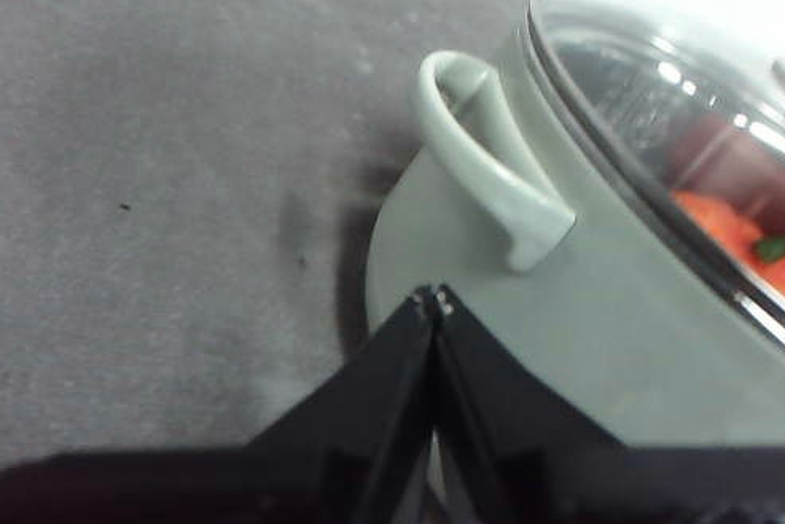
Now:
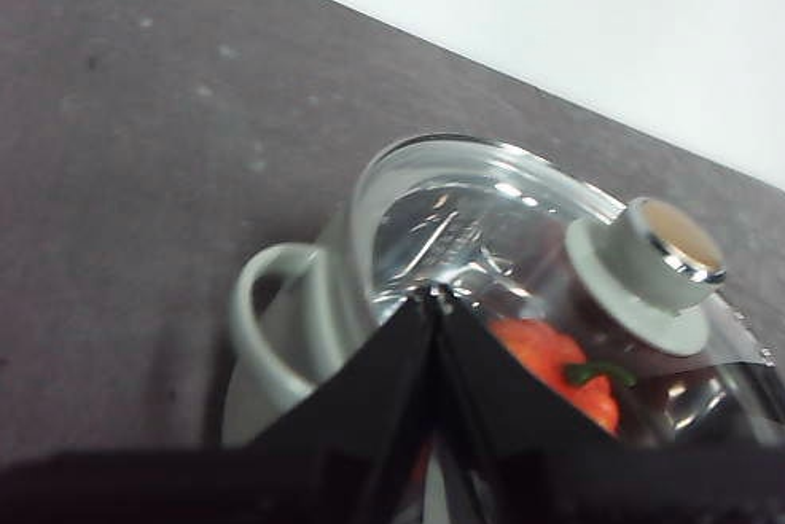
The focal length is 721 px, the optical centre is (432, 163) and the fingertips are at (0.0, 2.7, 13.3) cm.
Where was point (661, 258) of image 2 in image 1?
out of view
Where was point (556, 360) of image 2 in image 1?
[741, 236]
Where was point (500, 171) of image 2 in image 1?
[658, 47]
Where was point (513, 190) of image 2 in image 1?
[671, 72]
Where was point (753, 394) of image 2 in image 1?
out of view
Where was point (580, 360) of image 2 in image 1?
[763, 240]
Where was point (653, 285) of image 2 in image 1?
out of view
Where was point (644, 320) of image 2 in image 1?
out of view
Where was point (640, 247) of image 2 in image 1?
out of view
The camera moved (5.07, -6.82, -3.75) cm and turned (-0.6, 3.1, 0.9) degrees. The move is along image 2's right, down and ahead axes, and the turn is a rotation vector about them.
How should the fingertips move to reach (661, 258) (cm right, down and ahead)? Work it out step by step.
In image 1: out of view, so can't triangulate
Estimated depth: about 26.7 cm
Right of the camera = (x - centre x) * depth / focal length = (661 - 432) * 26.7 / 721 = 8.5 cm
Down from the camera = (y - centre y) * depth / focal length = (258 - 163) * 26.7 / 721 = 3.5 cm
From the fingertips = (right, down, depth) - fingertips = (8.5, 3.5, 26.7) - (0.0, 2.7, 13.3) = (8.5, 0.8, 13.4) cm
Between the fingers? no
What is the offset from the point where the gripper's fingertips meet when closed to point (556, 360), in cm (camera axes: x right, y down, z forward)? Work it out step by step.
In image 1: (741, 236)
Lens distortion: small
With the camera's turn undone = (741, 236) rotated by (0.6, -3.1, -0.9) degrees = (697, 222)
Parallax in x = 697 - 556 = 141 px
Pixels from centre = 697 - 432 = 265 px
Depth = (focal length * move right - pixels from centre * move ahead) / parallax = (721 * 5.07 - 265 * (-3.75)) / 141 = (3655.47 - (-993.75)) / 141 = 4649.22 / 141 = 33.0 cm
Right of the camera = (x - centre x) * depth / focal length = (556 - 432) * 33.0 / 721 = 5.7 cm
Down from the camera = (y - centre y) * depth / focal length = (360 - 163) * 33.0 / 721 = 9.0 cm
From the fingertips = (right, down, depth) - fingertips = (5.7, 9.0, 33.0) - (0.0, 2.7, 13.3) = (5.7, 6.3, 19.7) cm
Between the fingers? no
